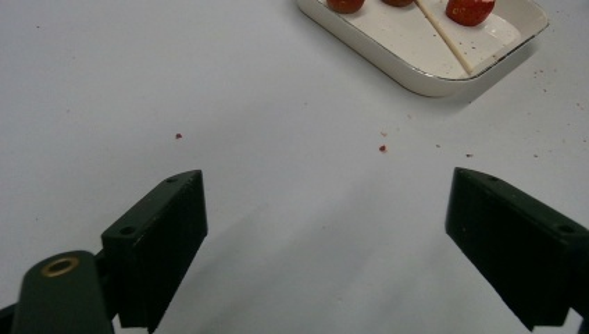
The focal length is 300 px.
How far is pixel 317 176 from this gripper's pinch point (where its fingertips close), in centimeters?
2.7

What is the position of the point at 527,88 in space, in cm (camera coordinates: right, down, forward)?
(15.2, -5.2, 19.6)

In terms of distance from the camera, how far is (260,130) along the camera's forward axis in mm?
153

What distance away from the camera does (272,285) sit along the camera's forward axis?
0.365 ft

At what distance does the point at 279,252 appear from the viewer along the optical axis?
0.389 feet

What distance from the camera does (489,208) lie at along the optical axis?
7.8 centimetres

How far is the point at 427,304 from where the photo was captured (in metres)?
0.11

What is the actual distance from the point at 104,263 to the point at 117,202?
71 mm

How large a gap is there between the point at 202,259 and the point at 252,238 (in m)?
0.02

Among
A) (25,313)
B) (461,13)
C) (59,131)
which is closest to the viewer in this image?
(25,313)

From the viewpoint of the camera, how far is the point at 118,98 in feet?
0.51

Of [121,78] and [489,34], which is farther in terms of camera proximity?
[489,34]

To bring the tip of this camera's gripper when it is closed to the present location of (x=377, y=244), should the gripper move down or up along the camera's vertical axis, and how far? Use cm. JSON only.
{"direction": "down", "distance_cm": 2.4}

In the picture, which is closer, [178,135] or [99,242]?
[99,242]

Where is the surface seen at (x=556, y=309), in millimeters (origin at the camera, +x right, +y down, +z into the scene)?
(55, 30, 63)

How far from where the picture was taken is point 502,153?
160 mm

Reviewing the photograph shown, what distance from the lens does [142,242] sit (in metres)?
0.06

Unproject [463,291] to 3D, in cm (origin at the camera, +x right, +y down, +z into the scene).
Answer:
(6.6, 4.9, 11.7)

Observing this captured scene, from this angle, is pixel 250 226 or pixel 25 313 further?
pixel 250 226

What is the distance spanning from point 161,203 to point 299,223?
66 millimetres

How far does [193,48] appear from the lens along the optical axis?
0.18m

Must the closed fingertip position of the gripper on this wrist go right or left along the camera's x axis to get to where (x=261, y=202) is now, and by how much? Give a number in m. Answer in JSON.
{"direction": "left", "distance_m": 0.024}

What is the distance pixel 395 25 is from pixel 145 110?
0.581 feet

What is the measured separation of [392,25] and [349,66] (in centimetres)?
5.8

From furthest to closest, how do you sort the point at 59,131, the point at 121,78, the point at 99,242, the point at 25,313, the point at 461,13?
the point at 461,13, the point at 121,78, the point at 59,131, the point at 99,242, the point at 25,313

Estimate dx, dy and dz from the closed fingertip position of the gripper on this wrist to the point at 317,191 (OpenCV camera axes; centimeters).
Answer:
(0.1, 0.3, 2.3)

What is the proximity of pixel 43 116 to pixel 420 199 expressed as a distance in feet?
0.60
